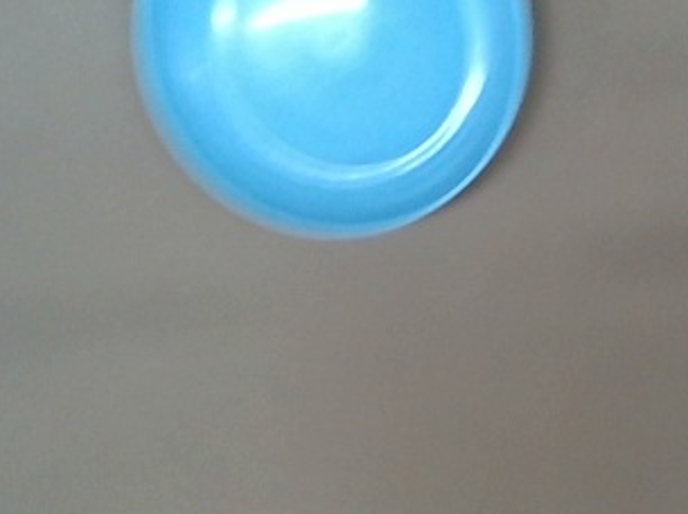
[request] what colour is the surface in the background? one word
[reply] Grey
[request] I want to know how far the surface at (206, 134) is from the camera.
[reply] about 48.8 cm
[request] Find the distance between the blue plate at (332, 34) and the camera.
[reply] about 46.9 cm
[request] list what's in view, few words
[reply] Round shiny dish, plain flat surface
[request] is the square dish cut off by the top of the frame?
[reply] It's cut off at the top, but the dish is round, not square.
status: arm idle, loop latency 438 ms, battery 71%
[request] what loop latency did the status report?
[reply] The reported loop latency is 438 ms.
